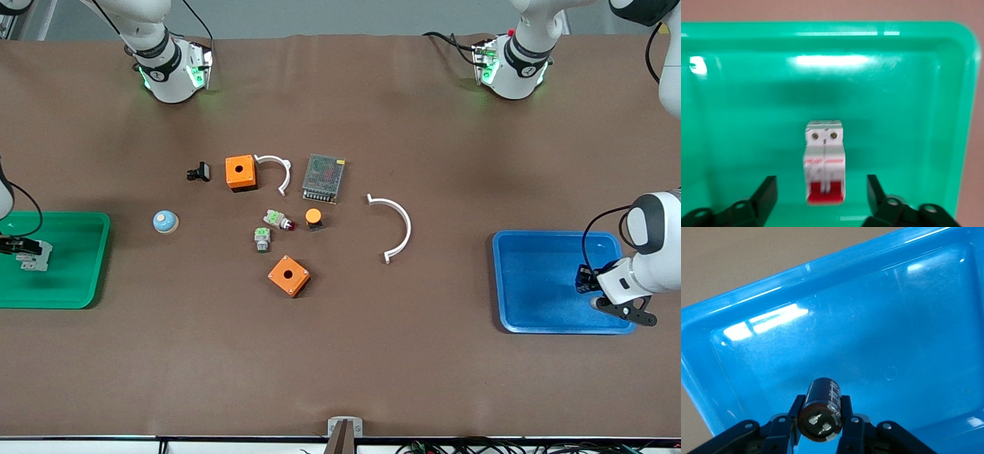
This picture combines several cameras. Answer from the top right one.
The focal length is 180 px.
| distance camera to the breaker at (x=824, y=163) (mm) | 162 |
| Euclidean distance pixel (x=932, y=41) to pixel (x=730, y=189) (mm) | 291 |
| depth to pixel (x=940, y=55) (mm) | 193 |
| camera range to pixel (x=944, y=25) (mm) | 164 |
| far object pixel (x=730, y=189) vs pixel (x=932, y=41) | pixel (x=730, y=189) |
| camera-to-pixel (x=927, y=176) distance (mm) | 234 |
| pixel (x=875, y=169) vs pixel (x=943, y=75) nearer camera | pixel (x=943, y=75) |
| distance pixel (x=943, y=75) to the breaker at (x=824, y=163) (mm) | 159 |
